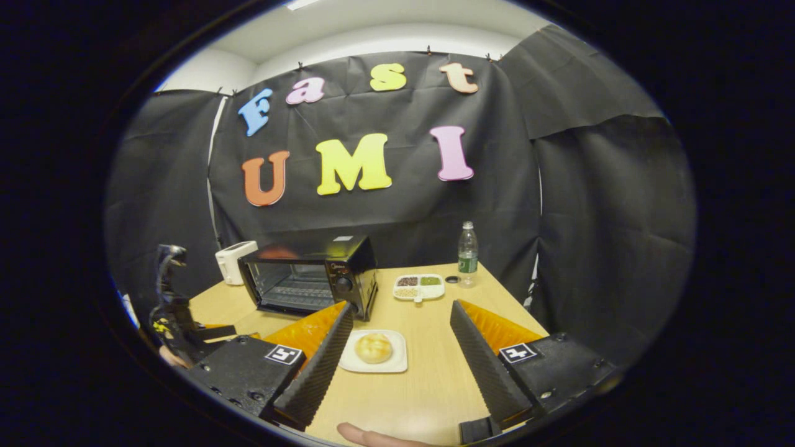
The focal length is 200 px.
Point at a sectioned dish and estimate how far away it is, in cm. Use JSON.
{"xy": [419, 287], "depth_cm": 59.7}
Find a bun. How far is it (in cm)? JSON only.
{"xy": [372, 347], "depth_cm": 28.6}
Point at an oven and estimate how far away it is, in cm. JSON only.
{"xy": [310, 273], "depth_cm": 63.1}
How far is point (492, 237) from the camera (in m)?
0.85
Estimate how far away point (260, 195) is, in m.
0.85
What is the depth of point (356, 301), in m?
0.42
